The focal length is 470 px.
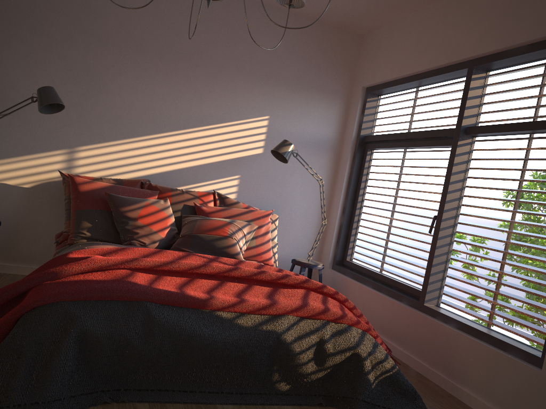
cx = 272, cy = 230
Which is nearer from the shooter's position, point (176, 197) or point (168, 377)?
point (168, 377)

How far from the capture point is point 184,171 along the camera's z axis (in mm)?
4580

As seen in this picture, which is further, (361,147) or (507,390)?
(361,147)

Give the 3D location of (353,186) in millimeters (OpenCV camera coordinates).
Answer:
(848, -460, 4954)

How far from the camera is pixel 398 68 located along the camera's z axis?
432cm

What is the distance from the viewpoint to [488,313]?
3.21 metres

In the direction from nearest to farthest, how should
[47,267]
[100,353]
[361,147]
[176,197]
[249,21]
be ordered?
1. [100,353]
2. [47,267]
3. [176,197]
4. [249,21]
5. [361,147]

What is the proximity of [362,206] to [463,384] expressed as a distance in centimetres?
222

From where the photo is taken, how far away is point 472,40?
11.4ft

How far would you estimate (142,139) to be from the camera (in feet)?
14.5

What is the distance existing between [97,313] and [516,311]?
8.23ft

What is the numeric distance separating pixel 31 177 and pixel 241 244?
77.8 inches

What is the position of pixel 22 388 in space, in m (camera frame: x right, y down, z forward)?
(-1.07, 0.68, 2.01)

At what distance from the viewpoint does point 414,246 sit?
13.2ft

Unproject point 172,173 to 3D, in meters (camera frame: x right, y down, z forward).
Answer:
(-0.97, -0.55, 4.55)

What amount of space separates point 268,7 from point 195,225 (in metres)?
2.36

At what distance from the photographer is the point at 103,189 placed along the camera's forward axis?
3819 mm

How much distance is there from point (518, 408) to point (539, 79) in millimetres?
2070

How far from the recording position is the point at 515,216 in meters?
3.11

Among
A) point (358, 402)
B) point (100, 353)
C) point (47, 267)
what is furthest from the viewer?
point (47, 267)

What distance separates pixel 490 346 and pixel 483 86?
1908 mm

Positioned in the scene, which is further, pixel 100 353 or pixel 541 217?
pixel 541 217

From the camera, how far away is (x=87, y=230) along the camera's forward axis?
142 inches
